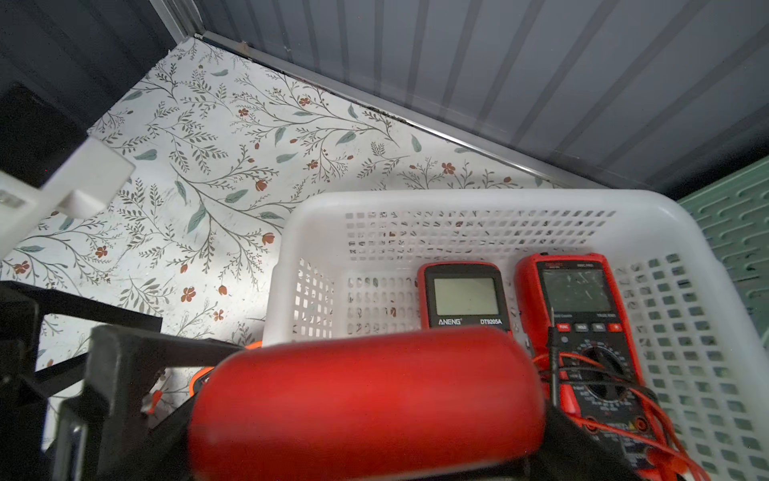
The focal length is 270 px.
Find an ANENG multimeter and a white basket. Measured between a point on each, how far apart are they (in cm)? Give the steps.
ANENG multimeter: at (460, 286), depth ≈ 27.8 cm
White basket: at (359, 239), depth ≈ 27.5 cm
Gap in the image plane ≈ 11.4 cm
Depth gap = 27.8 - 27.5 = 0.3 cm
Distance = sqrt(gap in the image plane^2 + depth gap^2) = sqrt(11.4^2 + 0.3^2) = 11.4 cm
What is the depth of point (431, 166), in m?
0.382
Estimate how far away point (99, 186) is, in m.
0.122
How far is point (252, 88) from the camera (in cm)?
43.3
